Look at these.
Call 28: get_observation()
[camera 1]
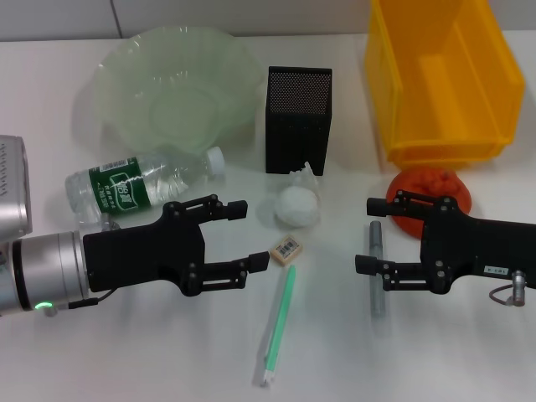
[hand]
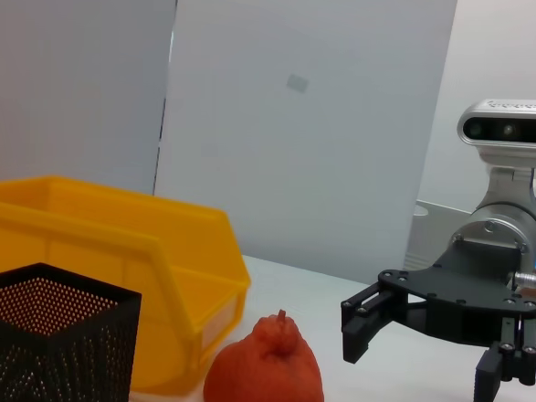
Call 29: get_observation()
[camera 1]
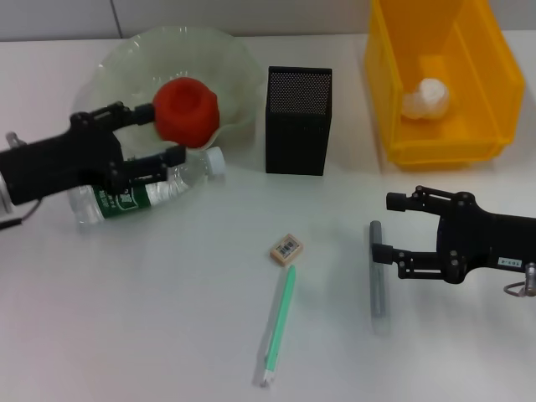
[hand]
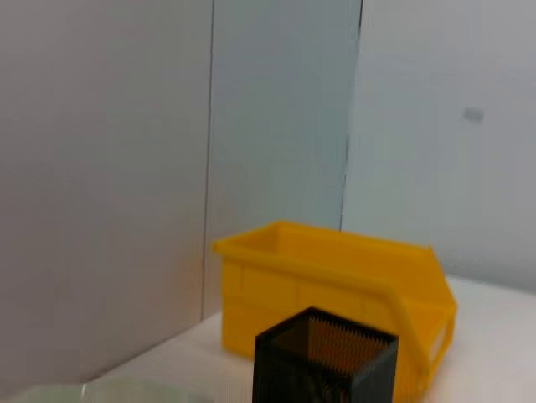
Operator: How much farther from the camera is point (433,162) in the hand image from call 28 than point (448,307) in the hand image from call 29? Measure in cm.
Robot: 152.9 cm
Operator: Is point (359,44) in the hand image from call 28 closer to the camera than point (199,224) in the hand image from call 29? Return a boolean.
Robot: false
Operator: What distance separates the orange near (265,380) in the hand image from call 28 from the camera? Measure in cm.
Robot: 35.6 cm
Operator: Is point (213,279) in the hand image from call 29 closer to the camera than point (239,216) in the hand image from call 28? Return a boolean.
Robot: true
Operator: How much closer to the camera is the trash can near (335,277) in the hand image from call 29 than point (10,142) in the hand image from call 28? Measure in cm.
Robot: 10.5 cm
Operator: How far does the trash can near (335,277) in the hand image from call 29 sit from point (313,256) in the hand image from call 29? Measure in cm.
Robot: 14.9 cm
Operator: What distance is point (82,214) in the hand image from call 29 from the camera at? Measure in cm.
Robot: 43.9 cm
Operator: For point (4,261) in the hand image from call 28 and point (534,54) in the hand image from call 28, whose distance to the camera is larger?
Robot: point (534,54) in the hand image from call 28
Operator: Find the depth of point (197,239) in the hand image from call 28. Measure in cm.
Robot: 50.7 cm
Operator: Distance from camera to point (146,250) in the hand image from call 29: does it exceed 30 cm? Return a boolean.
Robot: true
